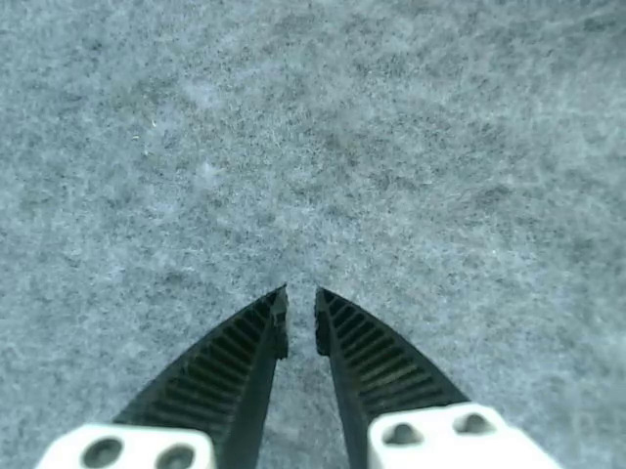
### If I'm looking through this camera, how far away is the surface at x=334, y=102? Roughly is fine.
Maybe 14 centimeters.

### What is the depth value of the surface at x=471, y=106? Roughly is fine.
Maybe 13 centimeters.

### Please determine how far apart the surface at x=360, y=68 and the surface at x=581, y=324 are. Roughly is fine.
Around 10 centimeters.

